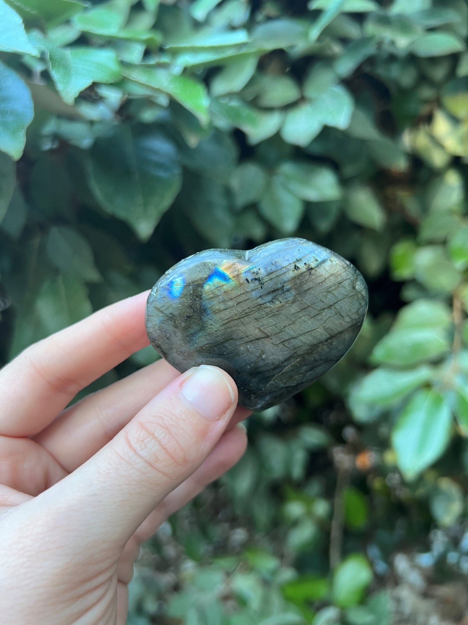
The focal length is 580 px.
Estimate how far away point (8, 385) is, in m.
0.347
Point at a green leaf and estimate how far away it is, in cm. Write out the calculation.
Pixel: (134, 175)
Edges: (121, 124), (149, 237)
Size in pixels = sqrt((149 - 121)**2 + (237 - 124)**2) = 116 px
True size ~ 6.6 cm
Depth = focal length * true size / size in pixels = 580 * 6.6 / 116 = 33.0 cm
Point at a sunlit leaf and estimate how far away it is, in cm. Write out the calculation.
Pixel: (422, 432)
Edges: (406, 479), (436, 390)
Size in pixels = sqrt((436 - 406)**2 + (479 - 390)**2) = 94 px
True size ~ 5.6 cm
Depth = focal length * true size / size in pixels = 580 * 5.6 / 94 = 34.6 cm
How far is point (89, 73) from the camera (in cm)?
28.6
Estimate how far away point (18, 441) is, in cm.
34.9
